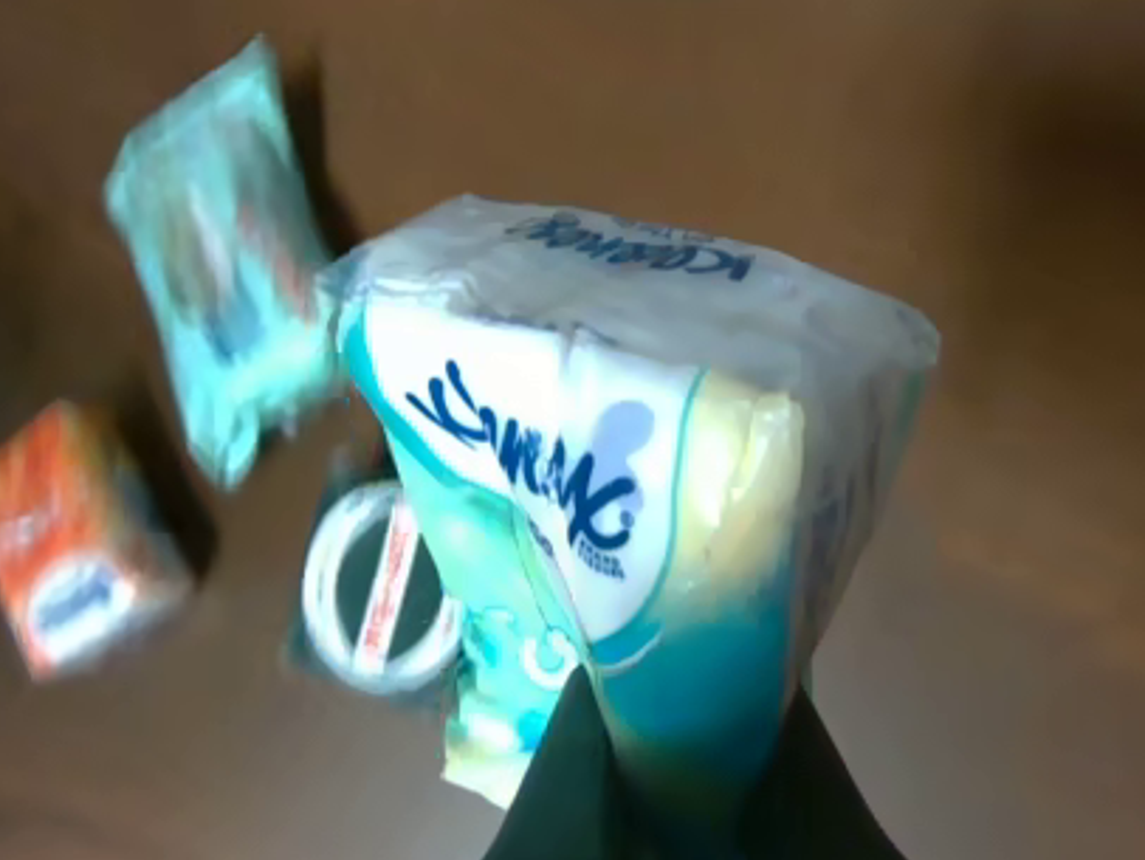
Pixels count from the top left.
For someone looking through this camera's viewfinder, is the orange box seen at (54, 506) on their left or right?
Left
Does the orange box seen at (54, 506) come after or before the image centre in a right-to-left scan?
After
